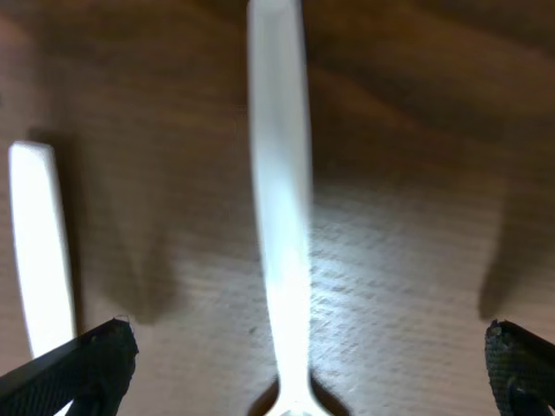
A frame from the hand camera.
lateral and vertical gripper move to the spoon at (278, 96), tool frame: 0.005 m to the left; 0.060 m up
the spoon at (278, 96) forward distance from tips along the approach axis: 0.005 m
